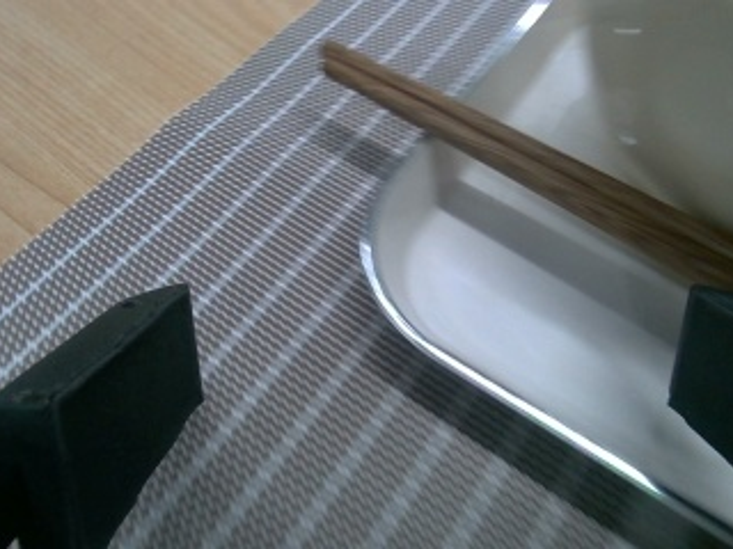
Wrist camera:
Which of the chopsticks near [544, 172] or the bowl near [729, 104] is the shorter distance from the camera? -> The bowl.
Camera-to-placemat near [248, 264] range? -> Approximately 5.0 inches.
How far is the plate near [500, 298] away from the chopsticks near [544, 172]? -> Approximately 1.2 inches.
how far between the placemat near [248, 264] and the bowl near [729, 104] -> Approximately 4.1 inches.
